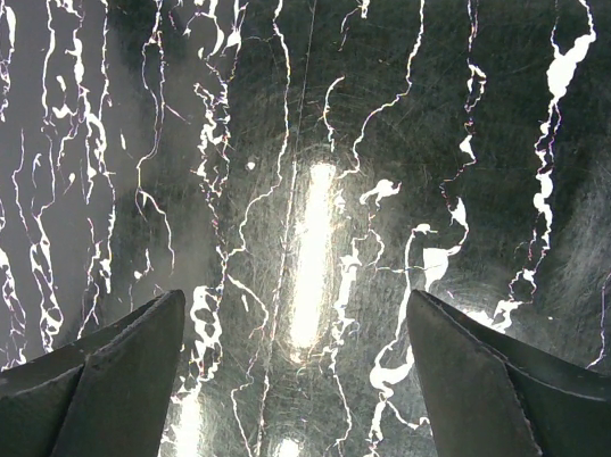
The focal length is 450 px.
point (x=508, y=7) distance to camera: 208 mm
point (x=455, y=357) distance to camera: 103 mm
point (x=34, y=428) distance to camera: 64 mm
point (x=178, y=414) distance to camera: 332 mm
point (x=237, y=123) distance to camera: 272 mm
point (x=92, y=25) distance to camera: 303 mm
